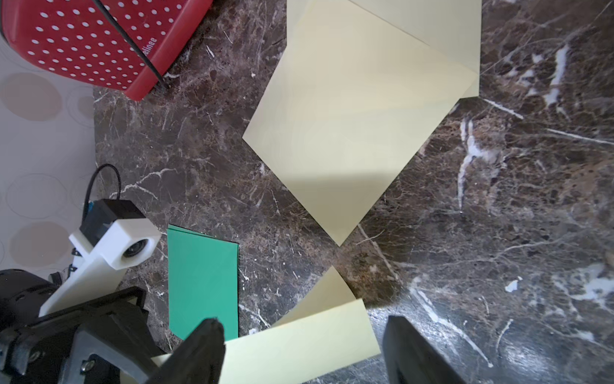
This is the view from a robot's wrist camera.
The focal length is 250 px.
Give me the range from the camera to the spot at [524, 151]. [centimetres] Format: JSON
Answer: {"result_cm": 19.6}
What's the camera's distance to the spot at [372, 42] in centimetres? Format: JSON
Answer: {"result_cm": 25.3}
Ranking the spot at [85, 338] and the spot at [376, 261] by distance from the camera, which comes out farther? Format: JSON
Answer: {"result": "spot at [376, 261]"}
How far is the spot at [275, 115] from me, looking through this camera in centimetres? Format: JSON
Answer: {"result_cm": 32.2}
Which has the lower depth value, the spot at [421, 377] or the spot at [147, 374]? Format: JSON
Answer: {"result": "spot at [421, 377]"}
